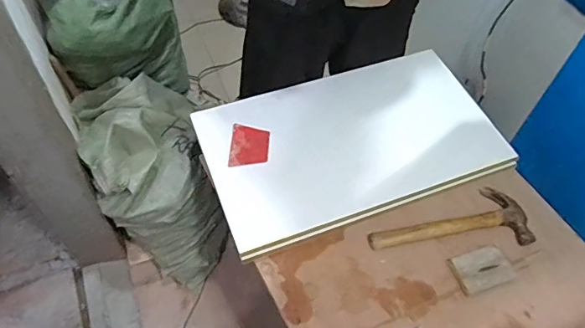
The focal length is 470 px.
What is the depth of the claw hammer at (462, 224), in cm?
96.4
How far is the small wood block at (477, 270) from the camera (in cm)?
90.8
